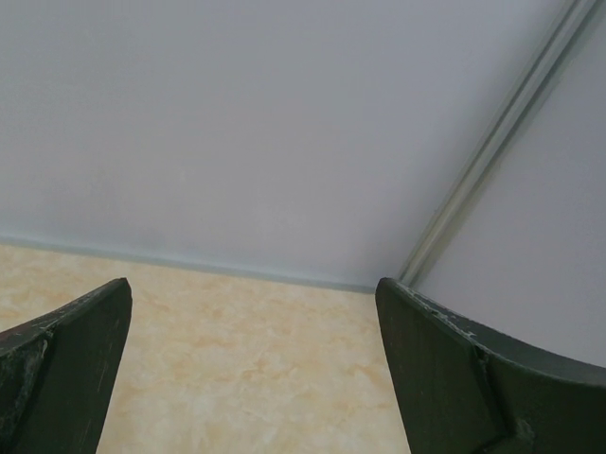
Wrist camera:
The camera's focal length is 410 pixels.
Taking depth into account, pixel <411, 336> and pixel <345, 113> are 47.4 cm apart.
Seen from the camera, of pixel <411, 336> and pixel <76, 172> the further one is pixel <76, 172>.
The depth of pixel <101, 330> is 11.3 cm.
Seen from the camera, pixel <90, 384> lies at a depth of 10.6 cm.
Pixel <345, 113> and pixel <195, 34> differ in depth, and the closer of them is pixel <195, 34>.
